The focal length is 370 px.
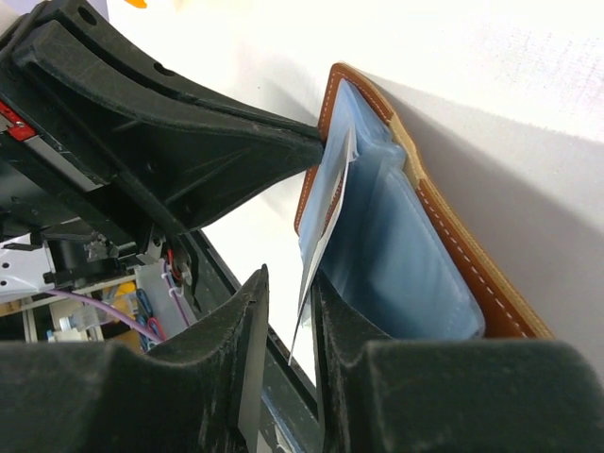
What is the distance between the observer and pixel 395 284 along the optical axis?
12.2cm

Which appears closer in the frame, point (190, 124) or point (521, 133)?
point (521, 133)

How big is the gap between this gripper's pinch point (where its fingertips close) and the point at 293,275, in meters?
0.106

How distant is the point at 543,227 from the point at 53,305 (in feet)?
8.489

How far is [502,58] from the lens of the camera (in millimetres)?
113

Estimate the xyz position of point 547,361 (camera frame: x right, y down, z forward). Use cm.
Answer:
(2.2, 1.2, 3.3)

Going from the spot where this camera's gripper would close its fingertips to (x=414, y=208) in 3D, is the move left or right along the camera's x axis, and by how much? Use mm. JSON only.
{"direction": "right", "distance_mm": 40}

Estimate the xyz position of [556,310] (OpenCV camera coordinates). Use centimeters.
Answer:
(8.0, 2.6, 11.7)

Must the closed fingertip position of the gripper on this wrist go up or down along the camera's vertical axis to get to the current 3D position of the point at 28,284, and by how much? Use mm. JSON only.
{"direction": "down", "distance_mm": 40}

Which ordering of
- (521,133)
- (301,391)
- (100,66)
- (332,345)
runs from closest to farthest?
(332,345)
(521,133)
(100,66)
(301,391)

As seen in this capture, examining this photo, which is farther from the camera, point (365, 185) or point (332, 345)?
point (365, 185)

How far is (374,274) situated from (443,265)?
3.3 centimetres

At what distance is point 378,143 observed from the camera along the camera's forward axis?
0.128m

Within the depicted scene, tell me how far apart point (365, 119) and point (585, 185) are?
73 mm

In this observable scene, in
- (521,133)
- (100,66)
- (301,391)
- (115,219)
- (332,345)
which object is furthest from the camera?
(301,391)

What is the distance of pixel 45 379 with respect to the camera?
0.032m

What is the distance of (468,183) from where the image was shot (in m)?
0.132

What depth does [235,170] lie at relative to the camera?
0.180 meters

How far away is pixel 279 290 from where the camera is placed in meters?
0.277

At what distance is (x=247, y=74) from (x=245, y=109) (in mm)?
87

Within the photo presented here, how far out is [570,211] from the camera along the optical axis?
0.353 feet

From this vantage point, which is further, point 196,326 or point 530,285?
point 530,285

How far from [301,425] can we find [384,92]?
10.60 inches

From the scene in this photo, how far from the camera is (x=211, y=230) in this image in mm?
374

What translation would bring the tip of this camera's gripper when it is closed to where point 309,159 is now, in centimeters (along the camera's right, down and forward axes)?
(0.8, -5.3, 3.1)

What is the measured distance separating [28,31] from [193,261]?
0.334 m

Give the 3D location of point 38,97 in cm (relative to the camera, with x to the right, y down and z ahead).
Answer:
(-9.2, -4.5, 12.6)
